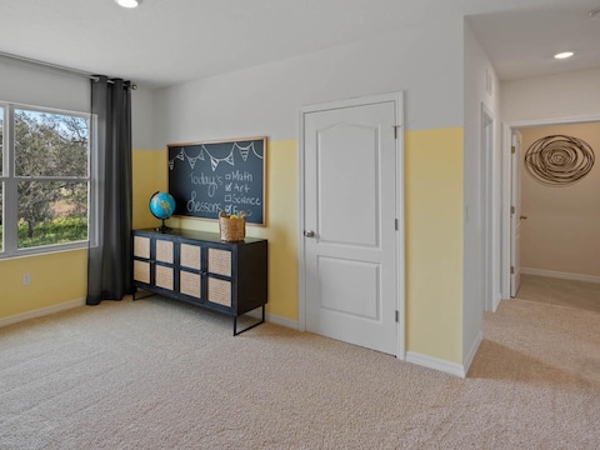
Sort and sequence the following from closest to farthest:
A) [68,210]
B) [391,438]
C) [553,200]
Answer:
[391,438] < [68,210] < [553,200]

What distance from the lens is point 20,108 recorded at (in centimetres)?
367

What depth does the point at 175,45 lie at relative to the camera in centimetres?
327

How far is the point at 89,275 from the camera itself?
420 centimetres

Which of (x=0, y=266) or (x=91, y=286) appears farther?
(x=91, y=286)

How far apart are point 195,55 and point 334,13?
1391 mm

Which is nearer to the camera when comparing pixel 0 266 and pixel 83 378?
pixel 83 378

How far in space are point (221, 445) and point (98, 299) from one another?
2816mm

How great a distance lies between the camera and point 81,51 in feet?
11.0

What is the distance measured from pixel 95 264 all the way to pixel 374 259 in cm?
289

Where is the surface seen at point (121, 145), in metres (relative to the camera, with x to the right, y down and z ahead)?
(-1.92, -0.86, 4.35)

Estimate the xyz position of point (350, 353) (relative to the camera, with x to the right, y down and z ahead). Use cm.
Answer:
(38, 98, 321)

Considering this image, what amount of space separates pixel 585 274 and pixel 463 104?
13.7 ft

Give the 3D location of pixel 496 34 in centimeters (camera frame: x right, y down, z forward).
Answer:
(144, -140, 315)

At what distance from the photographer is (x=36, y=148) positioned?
12.6 ft

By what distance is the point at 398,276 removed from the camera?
3.13m

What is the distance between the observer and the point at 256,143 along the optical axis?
386 centimetres

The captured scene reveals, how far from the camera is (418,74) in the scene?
2.98 metres

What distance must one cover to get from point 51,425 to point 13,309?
6.70ft

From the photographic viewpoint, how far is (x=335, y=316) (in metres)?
3.47

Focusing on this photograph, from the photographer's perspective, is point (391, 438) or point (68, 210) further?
point (68, 210)

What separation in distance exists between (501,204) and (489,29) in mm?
2076

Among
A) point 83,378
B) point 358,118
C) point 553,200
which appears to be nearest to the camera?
point 83,378
